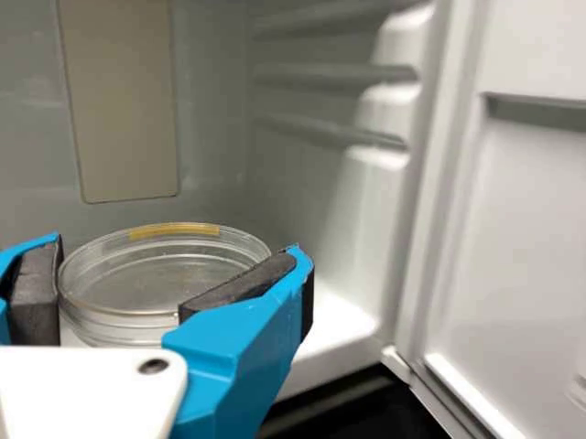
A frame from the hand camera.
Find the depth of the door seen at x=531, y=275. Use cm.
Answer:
22.7 cm
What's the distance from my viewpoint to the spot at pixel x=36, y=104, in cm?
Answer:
42.1 cm
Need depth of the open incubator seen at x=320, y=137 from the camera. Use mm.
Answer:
390 mm
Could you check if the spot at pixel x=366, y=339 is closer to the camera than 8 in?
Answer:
no
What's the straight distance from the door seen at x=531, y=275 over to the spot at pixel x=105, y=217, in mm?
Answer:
443 mm
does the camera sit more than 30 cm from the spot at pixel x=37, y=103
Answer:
yes
